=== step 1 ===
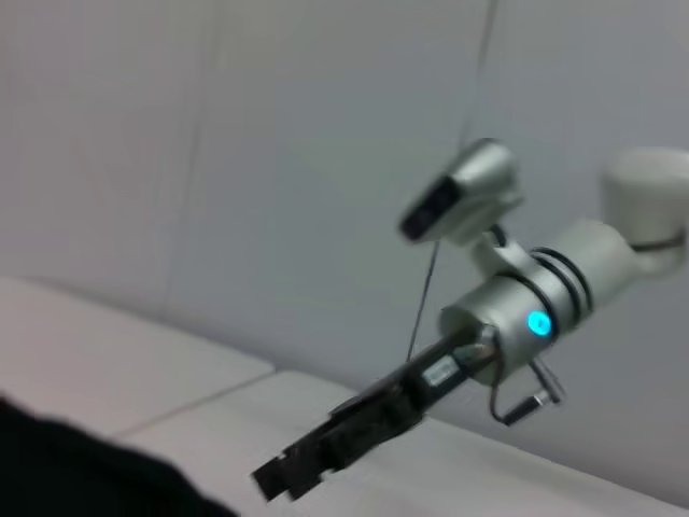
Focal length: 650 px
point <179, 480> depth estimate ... 51 centimeters
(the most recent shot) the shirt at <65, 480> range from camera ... 48 centimeters
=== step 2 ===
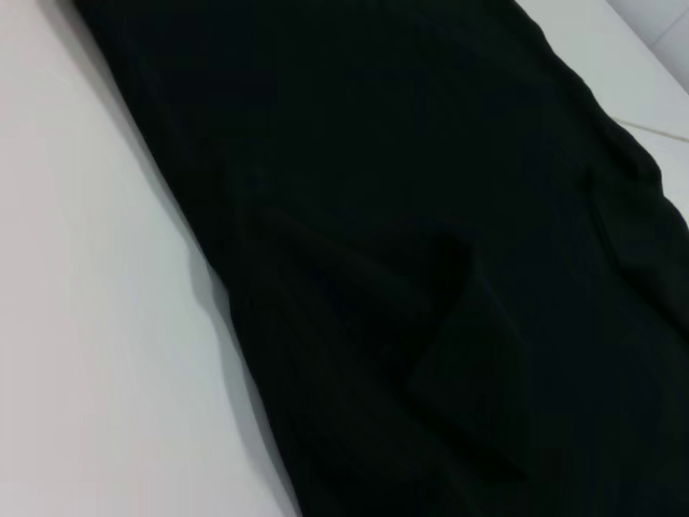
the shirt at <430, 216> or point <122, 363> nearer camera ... Point <122, 363>
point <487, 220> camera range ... 40 centimeters
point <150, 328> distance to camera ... 23 centimeters
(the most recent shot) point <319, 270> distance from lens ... 28 centimeters
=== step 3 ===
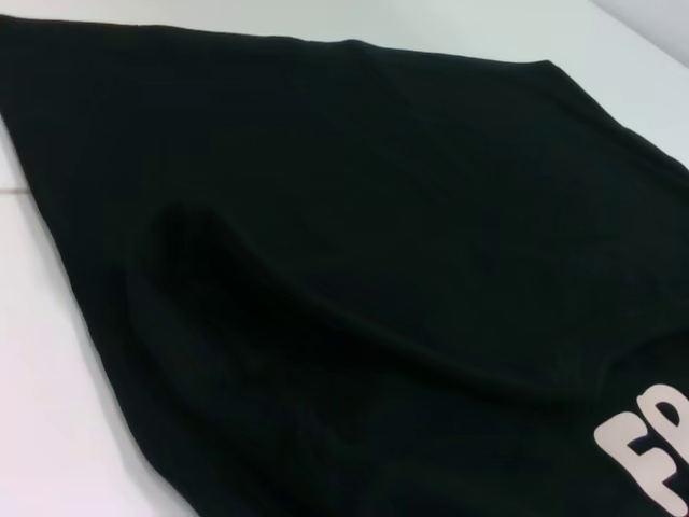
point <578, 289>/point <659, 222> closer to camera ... Point <578, 289>
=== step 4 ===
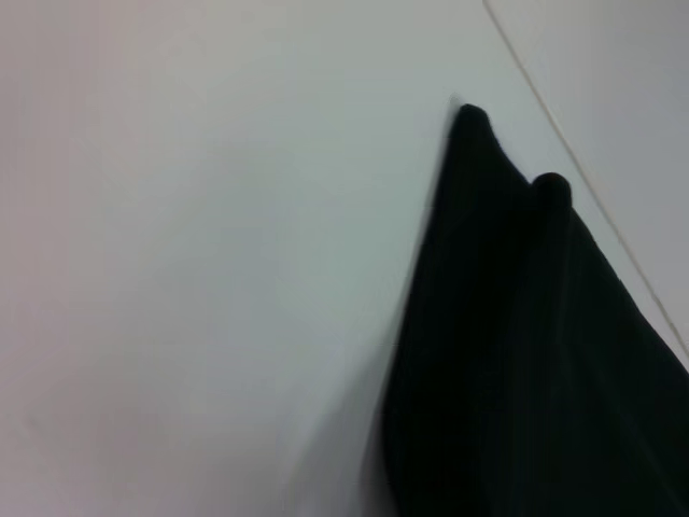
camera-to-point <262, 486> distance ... 17 centimeters
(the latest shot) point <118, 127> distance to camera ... 15 centimeters
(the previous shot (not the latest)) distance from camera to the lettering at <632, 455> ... 27 centimeters
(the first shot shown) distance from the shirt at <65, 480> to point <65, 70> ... 70 centimeters
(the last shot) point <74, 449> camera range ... 13 centimeters
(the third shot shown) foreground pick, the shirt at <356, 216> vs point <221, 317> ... Point <221, 317>
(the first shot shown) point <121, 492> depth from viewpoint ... 48 centimeters
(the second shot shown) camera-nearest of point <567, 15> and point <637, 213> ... Point <637, 213>
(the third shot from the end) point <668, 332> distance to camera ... 44 centimeters
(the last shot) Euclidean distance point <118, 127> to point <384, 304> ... 10 centimeters
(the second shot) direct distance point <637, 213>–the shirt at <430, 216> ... 24 centimeters
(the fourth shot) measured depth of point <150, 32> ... 17 centimeters
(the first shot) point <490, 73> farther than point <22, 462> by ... 30 centimeters
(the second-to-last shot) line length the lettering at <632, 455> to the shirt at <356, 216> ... 17 centimeters
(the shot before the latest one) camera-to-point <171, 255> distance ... 27 centimeters
